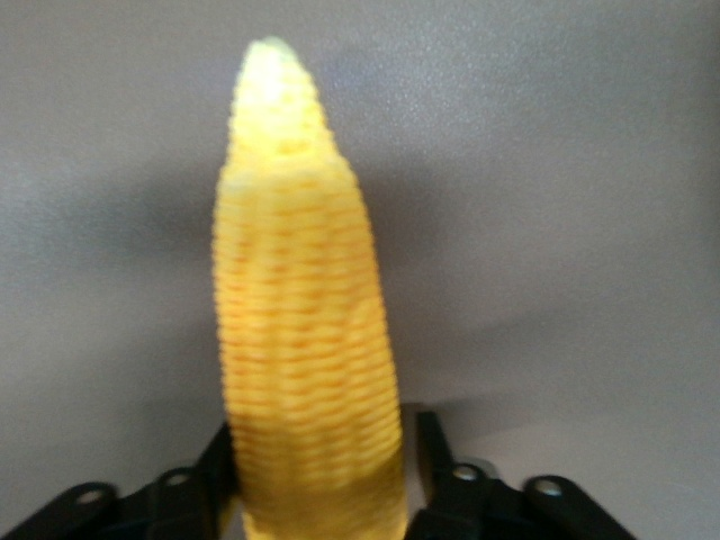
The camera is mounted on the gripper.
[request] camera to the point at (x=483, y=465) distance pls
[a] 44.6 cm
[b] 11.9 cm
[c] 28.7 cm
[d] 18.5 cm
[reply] [b] 11.9 cm
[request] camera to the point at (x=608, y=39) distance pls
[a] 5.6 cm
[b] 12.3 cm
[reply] [b] 12.3 cm
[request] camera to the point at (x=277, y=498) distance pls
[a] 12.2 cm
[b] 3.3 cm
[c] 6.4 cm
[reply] [a] 12.2 cm
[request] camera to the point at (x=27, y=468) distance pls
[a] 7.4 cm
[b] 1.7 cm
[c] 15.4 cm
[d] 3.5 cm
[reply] [c] 15.4 cm
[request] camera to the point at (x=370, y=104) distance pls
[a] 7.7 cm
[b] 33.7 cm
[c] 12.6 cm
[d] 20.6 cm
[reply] [c] 12.6 cm
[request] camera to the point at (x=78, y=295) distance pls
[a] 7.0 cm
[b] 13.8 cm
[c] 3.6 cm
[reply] [b] 13.8 cm
